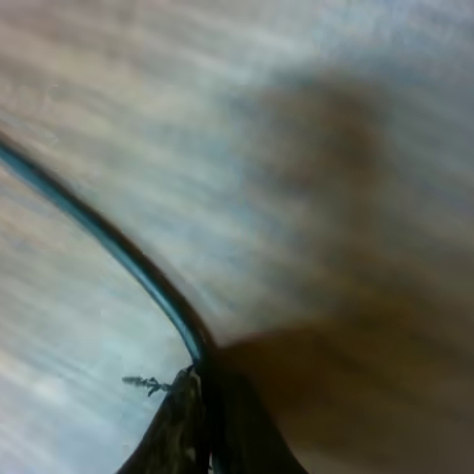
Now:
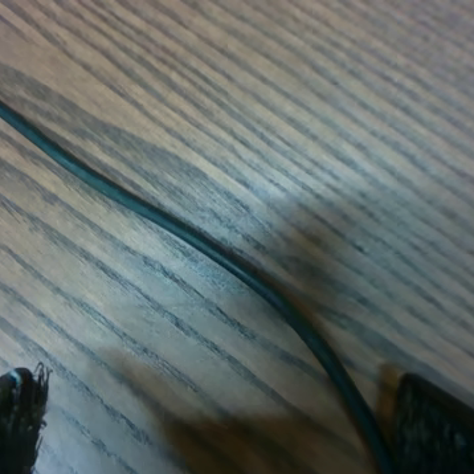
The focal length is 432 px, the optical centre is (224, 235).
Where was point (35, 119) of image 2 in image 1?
out of view
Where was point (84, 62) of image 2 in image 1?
out of view
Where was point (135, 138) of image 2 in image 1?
out of view
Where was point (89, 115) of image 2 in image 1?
out of view
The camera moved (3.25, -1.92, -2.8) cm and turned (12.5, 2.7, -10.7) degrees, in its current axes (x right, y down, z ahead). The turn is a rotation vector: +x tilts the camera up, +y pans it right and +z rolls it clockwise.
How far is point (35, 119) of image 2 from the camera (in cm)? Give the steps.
Match in image 1: out of view, so can't triangulate
Estimated depth ≈ 12.7 cm
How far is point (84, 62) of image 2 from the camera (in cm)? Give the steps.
Match in image 1: out of view, so can't triangulate
Estimated depth ≈ 12.6 cm
